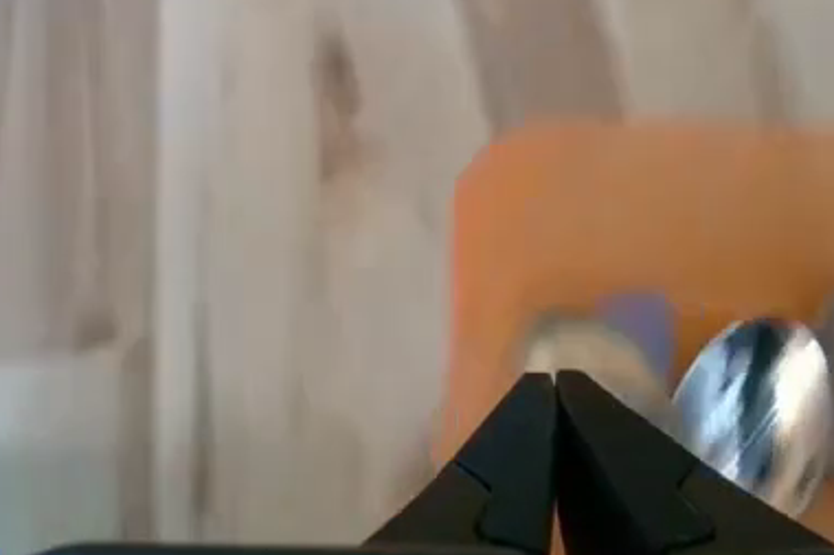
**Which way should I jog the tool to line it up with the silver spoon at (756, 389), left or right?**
Right, no doubt.

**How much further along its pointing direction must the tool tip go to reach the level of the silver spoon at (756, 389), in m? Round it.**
It's 0.04m.

